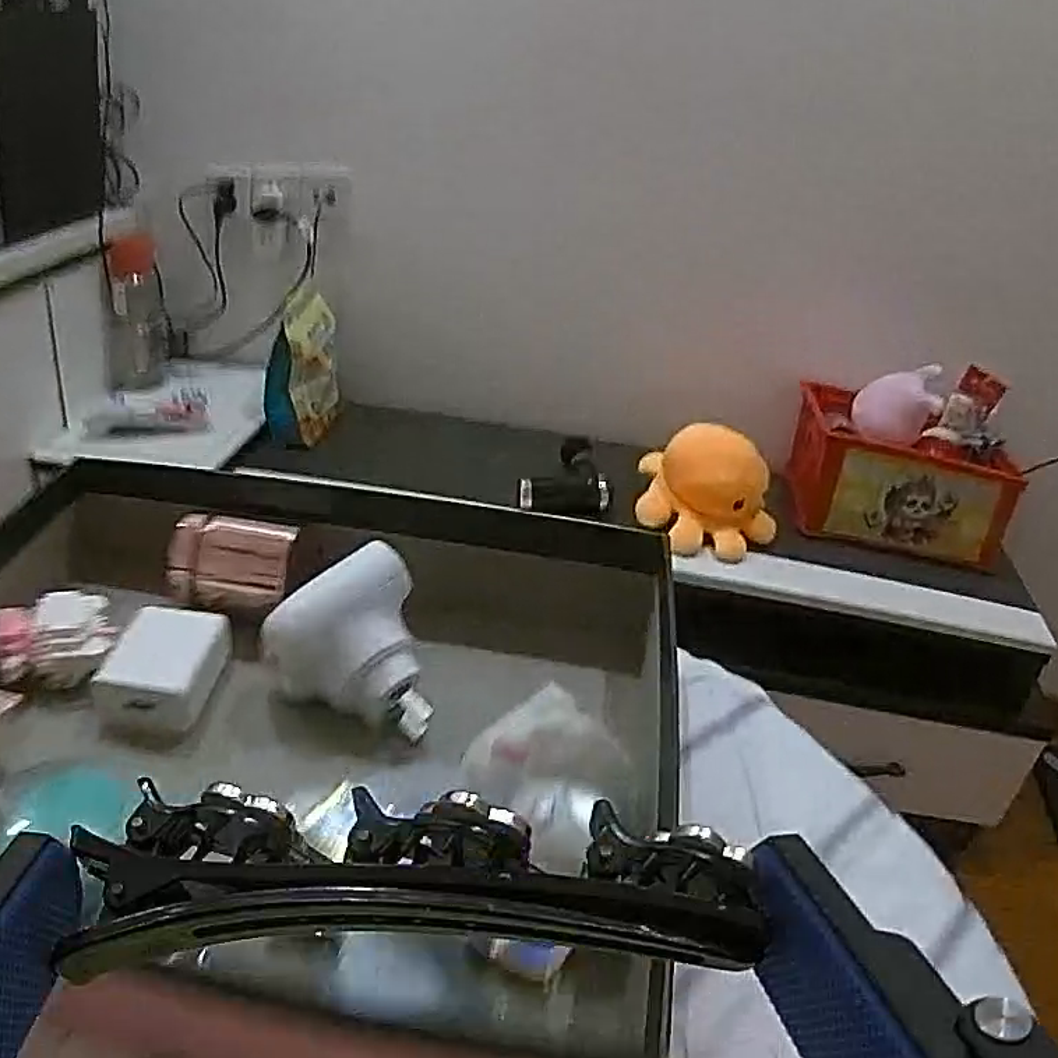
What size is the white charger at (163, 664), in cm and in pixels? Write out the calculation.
True size ≈ 5.8 cm
Edge pixels: (125, 742), (190, 612)
Size in the image = √((190 − 125)² + (742 − 612)²) = 145 px
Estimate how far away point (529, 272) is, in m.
1.215
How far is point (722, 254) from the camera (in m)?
1.122
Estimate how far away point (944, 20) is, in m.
0.821
